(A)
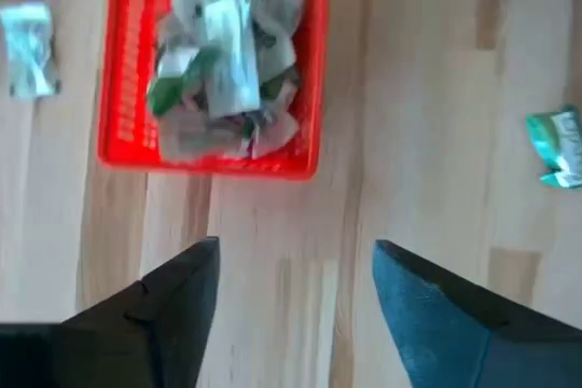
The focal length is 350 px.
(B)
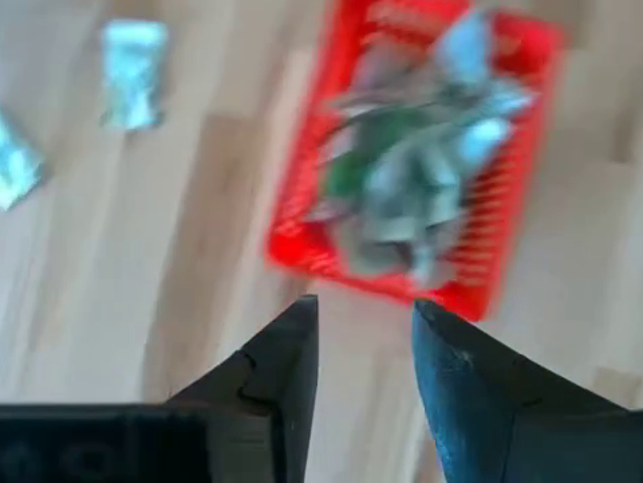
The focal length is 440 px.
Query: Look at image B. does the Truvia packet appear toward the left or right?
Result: left
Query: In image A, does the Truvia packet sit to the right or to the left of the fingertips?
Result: right
